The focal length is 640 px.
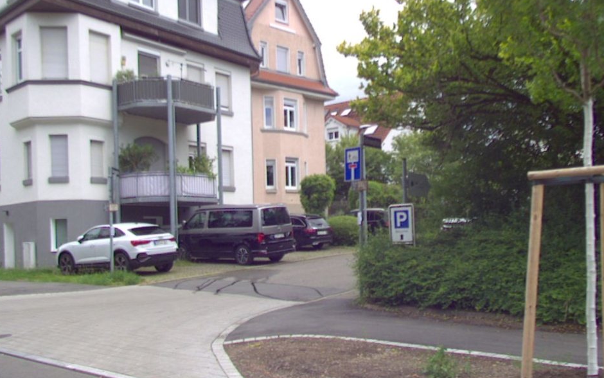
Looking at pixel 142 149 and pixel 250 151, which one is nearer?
pixel 142 149

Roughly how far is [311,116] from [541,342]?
106 ft

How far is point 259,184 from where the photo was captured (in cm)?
3575

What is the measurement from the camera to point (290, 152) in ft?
121

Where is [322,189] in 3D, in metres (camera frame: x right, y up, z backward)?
(0.88, -0.05, -28.66)

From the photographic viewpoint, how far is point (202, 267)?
2134 centimetres

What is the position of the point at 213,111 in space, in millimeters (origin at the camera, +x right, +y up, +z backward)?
(-3386, 2838, -24596)

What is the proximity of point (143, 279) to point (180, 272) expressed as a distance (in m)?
2.79

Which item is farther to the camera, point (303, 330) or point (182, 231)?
point (182, 231)

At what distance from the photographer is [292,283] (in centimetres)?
1618

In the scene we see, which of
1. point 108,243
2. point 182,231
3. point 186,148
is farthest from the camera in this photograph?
point 186,148

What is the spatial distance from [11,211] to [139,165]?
4984 millimetres

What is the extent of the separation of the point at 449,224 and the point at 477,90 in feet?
9.54

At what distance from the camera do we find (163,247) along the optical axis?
18990 mm

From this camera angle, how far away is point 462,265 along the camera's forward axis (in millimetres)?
10184

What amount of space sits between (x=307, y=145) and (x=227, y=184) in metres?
10.8

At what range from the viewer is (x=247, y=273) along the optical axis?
18.9m

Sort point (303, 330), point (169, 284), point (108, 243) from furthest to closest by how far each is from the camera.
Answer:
point (108, 243) > point (169, 284) > point (303, 330)

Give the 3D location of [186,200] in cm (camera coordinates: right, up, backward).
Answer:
(-420, -41, -2302)

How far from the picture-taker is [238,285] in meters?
16.0

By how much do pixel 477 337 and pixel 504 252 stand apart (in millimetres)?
2479

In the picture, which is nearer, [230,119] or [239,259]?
[239,259]

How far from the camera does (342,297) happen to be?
1294 cm
